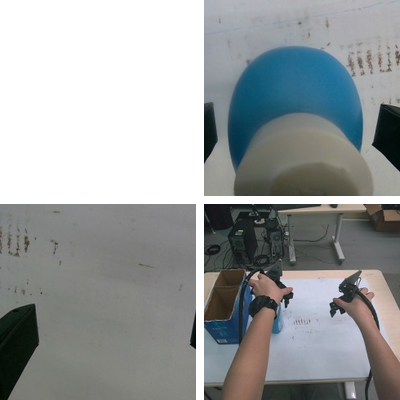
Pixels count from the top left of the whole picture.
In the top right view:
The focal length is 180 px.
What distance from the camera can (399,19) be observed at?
8.70 inches

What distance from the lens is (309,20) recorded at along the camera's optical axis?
0.687ft

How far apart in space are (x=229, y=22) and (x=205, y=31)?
0.104 ft

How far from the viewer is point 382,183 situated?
27.4 cm

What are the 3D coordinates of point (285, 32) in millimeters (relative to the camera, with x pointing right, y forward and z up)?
(-20, 209, 78)

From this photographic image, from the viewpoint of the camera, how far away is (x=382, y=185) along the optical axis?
27.5 centimetres

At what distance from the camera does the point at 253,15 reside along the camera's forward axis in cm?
20.0

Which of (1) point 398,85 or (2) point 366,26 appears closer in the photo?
(2) point 366,26

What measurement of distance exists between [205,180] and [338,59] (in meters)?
0.252

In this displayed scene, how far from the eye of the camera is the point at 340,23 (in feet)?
0.702

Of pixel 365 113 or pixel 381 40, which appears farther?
pixel 365 113

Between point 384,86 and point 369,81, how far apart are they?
0.069 ft

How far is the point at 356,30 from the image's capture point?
21.8 centimetres

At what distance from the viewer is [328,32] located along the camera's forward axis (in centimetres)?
21.5

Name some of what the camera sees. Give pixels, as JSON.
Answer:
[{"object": "blue plastic bottle", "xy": [295, 106]}]

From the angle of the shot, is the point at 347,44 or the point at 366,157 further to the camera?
the point at 366,157

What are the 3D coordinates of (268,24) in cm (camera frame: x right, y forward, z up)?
(-4.0, 20.5, 8.6)
